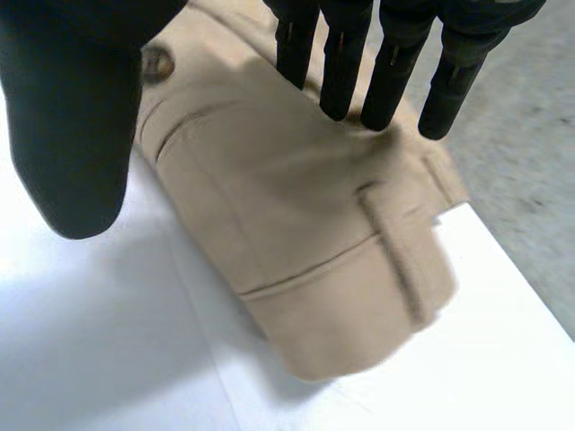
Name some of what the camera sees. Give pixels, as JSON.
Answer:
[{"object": "tan cloth", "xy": [305, 233]}]

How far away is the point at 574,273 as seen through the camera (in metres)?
0.495

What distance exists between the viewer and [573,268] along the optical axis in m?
0.494
